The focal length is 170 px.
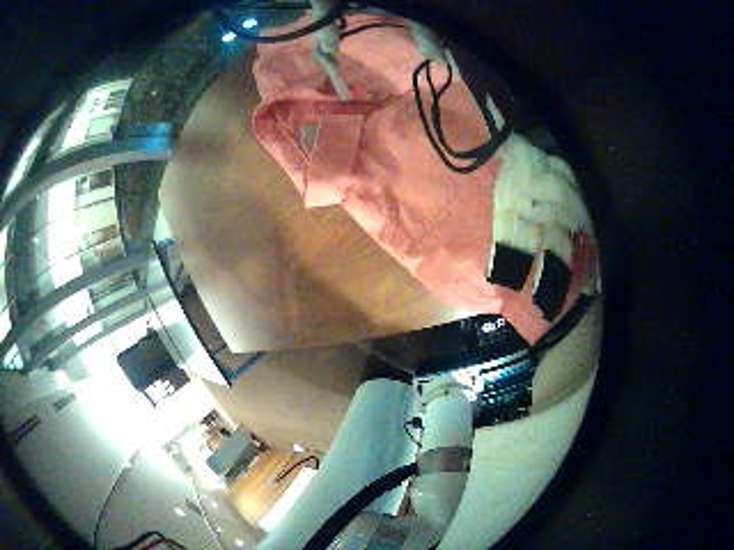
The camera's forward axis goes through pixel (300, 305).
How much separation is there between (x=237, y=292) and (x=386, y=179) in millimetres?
332

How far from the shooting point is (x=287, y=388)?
201.5 cm

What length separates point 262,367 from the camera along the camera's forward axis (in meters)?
2.110

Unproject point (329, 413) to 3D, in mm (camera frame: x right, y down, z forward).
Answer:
(362, 1281, 1793)

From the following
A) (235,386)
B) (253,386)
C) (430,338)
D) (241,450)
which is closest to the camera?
(430,338)

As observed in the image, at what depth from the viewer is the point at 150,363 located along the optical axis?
3.176 meters

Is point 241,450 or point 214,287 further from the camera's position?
point 241,450

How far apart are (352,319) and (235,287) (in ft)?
0.830

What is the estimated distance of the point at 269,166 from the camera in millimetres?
203

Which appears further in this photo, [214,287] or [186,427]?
[186,427]

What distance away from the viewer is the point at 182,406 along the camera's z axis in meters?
4.791

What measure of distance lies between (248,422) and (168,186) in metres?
5.323

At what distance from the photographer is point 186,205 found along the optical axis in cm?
34.1

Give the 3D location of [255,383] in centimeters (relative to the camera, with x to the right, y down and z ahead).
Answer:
(-66.2, 123.2, 248.7)

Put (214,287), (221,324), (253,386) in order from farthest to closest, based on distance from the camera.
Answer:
(253,386)
(221,324)
(214,287)

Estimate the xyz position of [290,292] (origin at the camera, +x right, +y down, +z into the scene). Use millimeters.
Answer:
(-14, -21, 282)

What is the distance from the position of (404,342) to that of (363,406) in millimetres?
475

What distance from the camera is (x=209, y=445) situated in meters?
5.249

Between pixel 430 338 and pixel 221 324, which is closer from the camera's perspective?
pixel 221 324

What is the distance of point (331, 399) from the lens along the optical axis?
1.641m

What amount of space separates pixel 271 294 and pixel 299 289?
0.062 m

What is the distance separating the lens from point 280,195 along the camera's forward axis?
0.709 ft

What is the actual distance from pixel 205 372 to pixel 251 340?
2.489 ft
